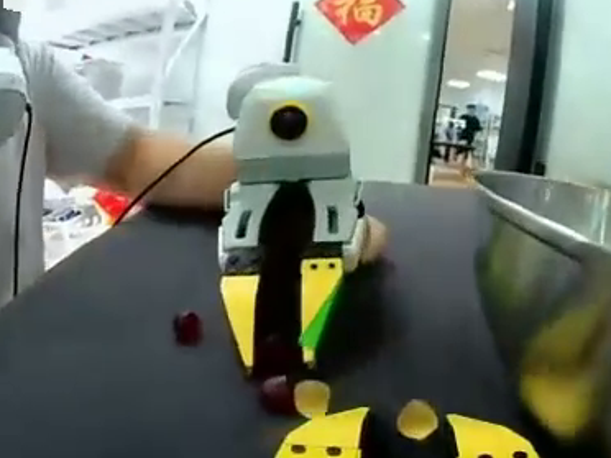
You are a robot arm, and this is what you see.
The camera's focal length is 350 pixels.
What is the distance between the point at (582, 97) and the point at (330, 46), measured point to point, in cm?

140.6 cm

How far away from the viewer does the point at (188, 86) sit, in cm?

189.8 cm

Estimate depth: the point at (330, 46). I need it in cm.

165.3 cm

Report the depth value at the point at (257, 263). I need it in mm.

179 mm

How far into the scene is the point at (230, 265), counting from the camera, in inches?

7.1 in

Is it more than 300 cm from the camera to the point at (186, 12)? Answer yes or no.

no

